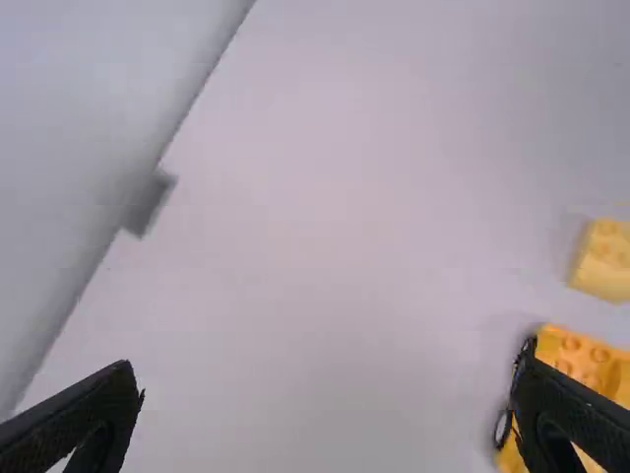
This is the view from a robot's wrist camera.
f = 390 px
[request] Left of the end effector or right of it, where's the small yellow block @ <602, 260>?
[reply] right
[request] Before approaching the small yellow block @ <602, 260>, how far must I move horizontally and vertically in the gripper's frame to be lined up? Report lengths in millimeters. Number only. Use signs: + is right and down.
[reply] +179, +47
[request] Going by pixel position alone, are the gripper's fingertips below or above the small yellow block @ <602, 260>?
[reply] below
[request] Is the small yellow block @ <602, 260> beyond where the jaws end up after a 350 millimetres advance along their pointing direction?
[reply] no
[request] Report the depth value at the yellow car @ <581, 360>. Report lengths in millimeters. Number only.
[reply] 230
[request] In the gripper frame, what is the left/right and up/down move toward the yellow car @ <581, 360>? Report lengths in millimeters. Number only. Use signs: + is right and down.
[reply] +155, +93
